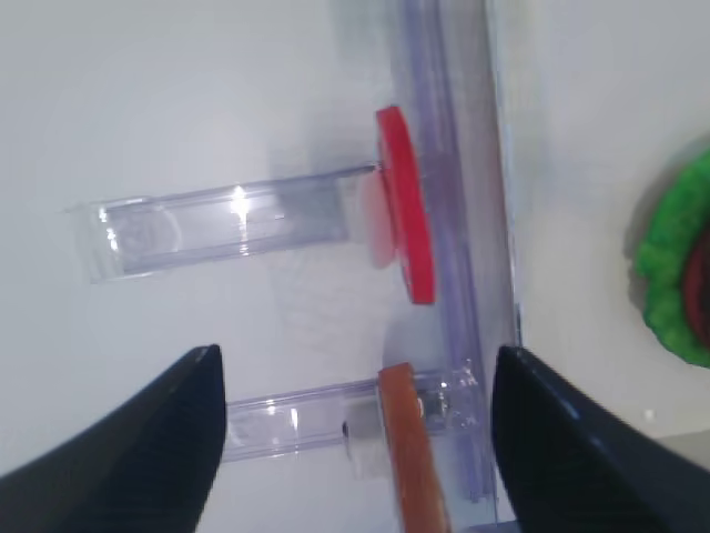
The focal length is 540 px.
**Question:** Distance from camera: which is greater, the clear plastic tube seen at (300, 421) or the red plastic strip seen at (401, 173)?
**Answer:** The clear plastic tube

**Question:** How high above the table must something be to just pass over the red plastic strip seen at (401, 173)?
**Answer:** Approx. 0.08m

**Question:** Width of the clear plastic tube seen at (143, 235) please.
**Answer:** Approx. 0.03m

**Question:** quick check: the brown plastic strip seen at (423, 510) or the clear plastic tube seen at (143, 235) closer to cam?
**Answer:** The brown plastic strip

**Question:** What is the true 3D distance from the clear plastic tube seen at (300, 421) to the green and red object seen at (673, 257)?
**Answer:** Approx. 0.21m

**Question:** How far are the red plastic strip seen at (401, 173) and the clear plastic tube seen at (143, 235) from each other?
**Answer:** Approx. 0.14m

